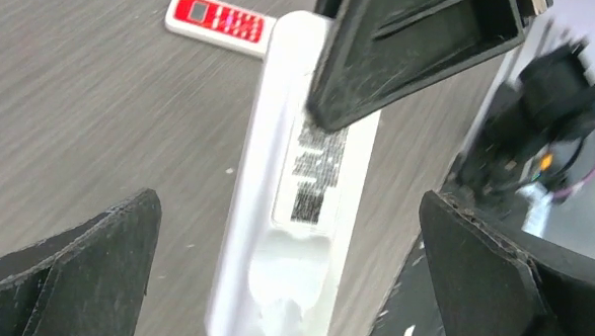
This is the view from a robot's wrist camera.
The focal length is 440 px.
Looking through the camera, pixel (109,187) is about 384 millimetres away.
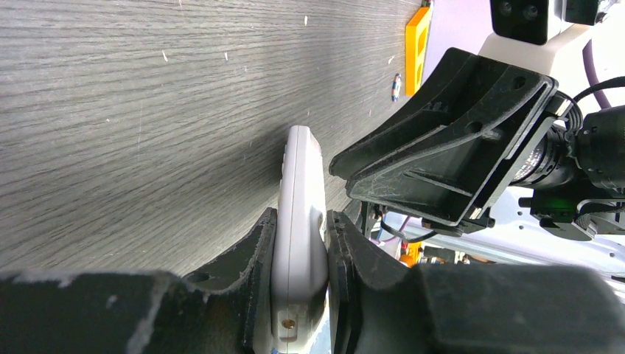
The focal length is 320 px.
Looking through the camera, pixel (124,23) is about 105 millimetres away.
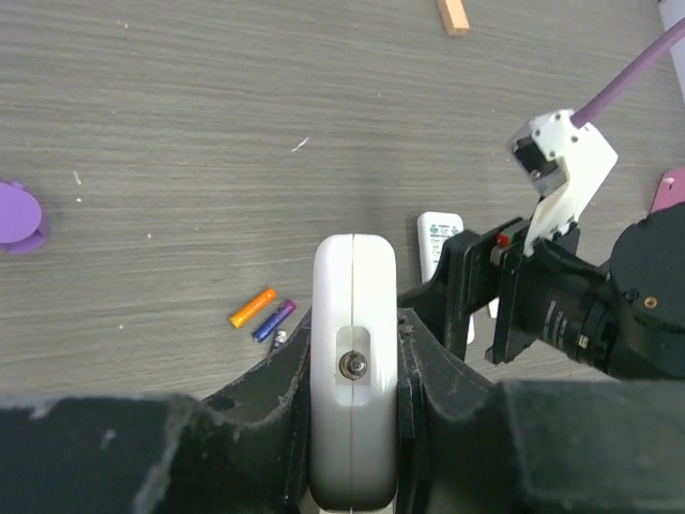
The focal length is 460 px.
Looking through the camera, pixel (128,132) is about 390 millimetres away.
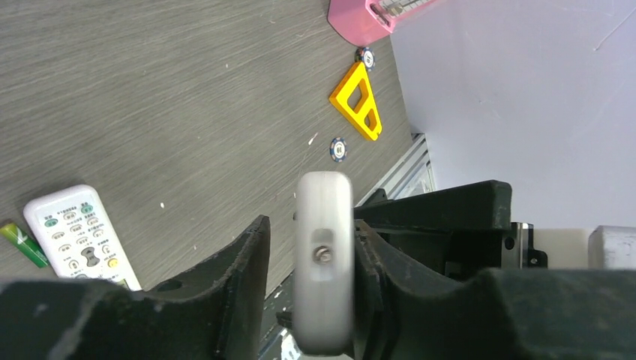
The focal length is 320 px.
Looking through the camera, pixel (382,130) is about 629 millimetres away.
